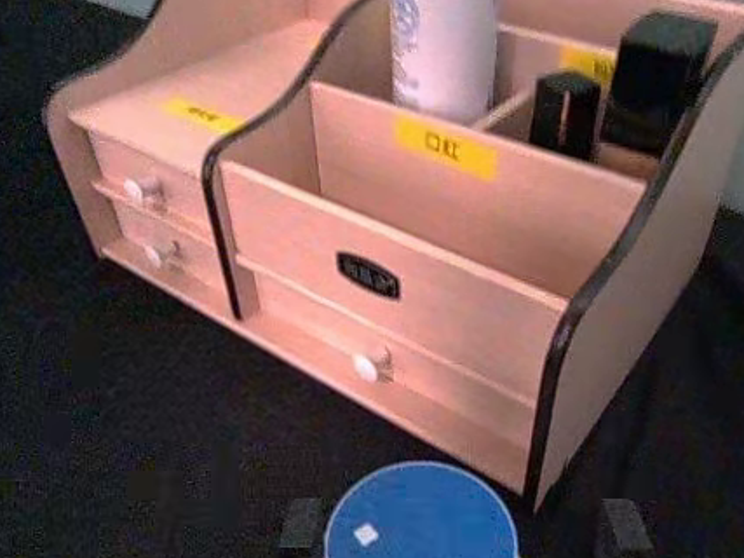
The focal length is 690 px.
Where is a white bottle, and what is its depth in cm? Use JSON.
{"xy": [446, 16], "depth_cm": 26.4}
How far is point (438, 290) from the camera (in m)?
0.242
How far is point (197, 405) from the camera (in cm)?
30.0
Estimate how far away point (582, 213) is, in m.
0.257
